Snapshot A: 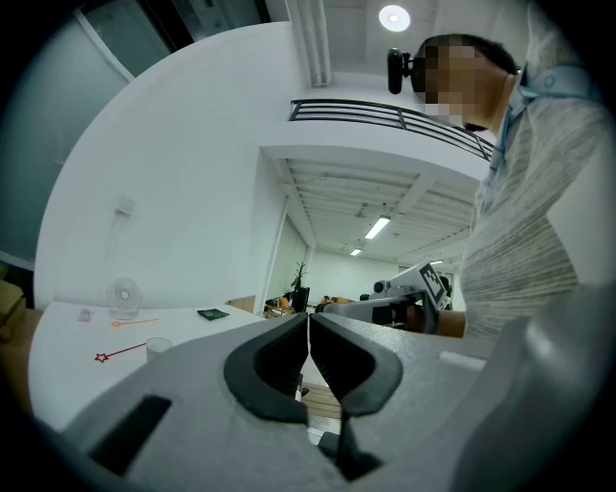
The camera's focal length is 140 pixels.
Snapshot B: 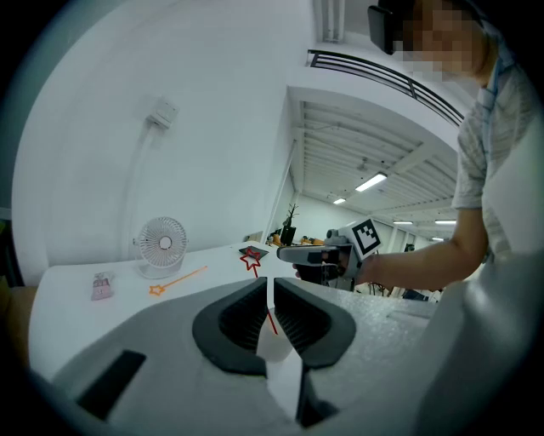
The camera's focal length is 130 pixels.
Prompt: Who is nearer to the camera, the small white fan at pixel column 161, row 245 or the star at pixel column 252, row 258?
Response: the small white fan

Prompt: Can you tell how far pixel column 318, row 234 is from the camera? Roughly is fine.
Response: 17 ft

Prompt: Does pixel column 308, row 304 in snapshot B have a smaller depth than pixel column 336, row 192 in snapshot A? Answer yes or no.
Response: yes

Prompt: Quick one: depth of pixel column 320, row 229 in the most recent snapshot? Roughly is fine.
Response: 17 ft

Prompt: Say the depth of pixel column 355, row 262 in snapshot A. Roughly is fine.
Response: 16 ft

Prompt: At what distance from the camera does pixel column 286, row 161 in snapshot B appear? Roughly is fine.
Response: 7 ft

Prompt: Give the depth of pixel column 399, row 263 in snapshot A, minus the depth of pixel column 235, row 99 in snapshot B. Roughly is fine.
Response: 15 ft

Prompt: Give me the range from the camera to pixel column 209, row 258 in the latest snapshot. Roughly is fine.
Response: 2 ft

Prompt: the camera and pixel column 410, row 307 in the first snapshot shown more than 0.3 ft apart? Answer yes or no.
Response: yes

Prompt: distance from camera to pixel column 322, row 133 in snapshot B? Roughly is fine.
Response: 7 ft

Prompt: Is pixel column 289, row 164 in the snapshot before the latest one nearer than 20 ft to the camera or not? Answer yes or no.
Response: yes

